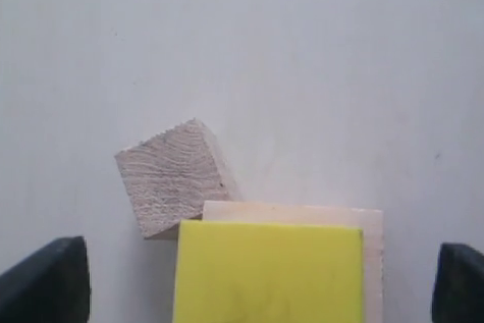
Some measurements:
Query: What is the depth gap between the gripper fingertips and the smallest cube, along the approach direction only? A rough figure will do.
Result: 138 mm
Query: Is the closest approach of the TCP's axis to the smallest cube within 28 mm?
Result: no
